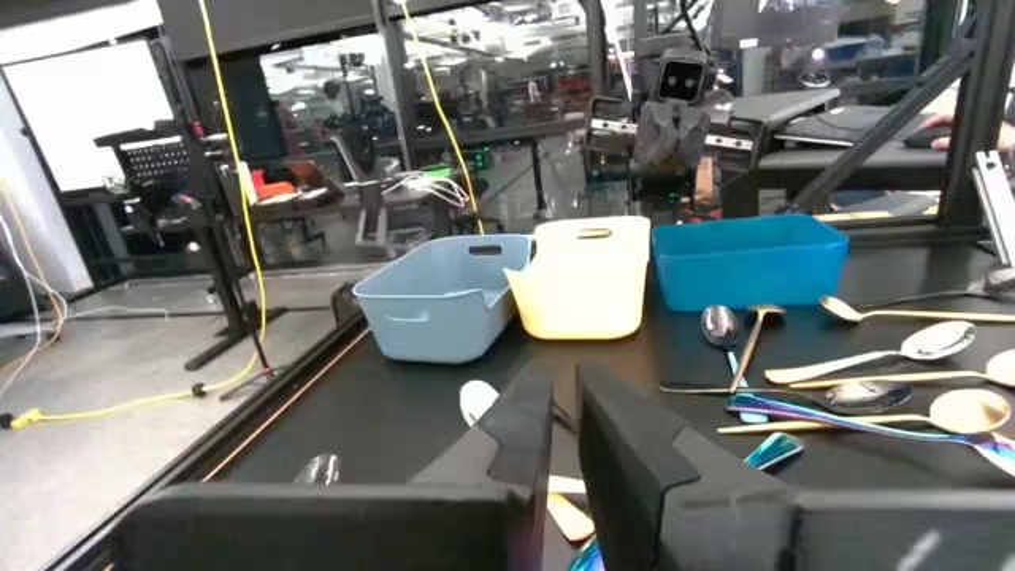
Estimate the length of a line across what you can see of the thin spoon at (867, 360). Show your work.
Physical span ≈ 15.6 cm
Edges: (784, 383), (974, 331)
Apparent span = √((974 − 784)² + (383 − 331)²) = 197 px
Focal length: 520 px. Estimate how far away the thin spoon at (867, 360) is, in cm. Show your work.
Depth = focal length × physical span / apparent span = 520 × 15.6 / 197 = 41.2 cm
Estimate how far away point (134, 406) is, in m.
2.282
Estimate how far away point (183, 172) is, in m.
2.139
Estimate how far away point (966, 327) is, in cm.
40.6
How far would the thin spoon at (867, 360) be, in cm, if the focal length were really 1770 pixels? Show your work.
Depth = focal length × physical span / apparent span = 1770 × 15.6 / 197 = 140.2 cm
